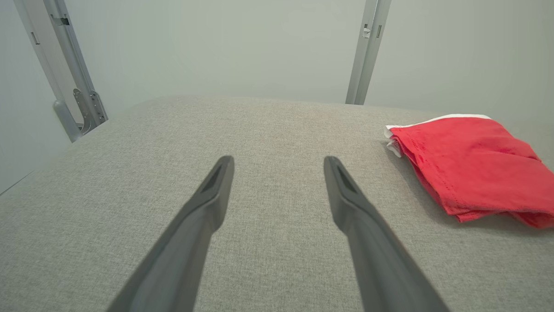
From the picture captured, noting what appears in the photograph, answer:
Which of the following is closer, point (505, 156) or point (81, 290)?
point (81, 290)

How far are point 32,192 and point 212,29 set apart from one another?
63.4cm

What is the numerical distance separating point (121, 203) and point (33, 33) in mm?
814

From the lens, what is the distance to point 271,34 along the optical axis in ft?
2.260

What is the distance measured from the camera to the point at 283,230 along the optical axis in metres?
0.218

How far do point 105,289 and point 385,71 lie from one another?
83.9 centimetres

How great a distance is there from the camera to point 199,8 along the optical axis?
2.157 ft

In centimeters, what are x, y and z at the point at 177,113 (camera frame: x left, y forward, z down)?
(18.4, 41.1, -7.9)

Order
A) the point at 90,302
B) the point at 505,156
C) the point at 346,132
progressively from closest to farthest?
the point at 90,302 → the point at 505,156 → the point at 346,132

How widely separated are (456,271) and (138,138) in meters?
0.417

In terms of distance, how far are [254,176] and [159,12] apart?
2.328ft

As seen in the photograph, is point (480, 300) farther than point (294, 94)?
No

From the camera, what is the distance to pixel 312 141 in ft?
1.095

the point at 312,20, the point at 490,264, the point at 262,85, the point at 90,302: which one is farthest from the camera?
the point at 262,85

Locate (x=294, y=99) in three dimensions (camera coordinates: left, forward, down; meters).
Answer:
(-0.063, 0.799, -0.201)

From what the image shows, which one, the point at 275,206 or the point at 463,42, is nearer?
the point at 275,206

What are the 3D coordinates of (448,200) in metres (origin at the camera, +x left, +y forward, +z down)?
(-0.163, 0.215, 0.042)

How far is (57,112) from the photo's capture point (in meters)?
0.731

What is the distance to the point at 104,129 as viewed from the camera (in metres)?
0.374

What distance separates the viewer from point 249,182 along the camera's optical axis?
0.263 metres

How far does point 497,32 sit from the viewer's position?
2.089 feet

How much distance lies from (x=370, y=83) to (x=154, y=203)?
749mm

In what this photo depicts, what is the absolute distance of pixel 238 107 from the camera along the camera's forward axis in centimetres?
43.6
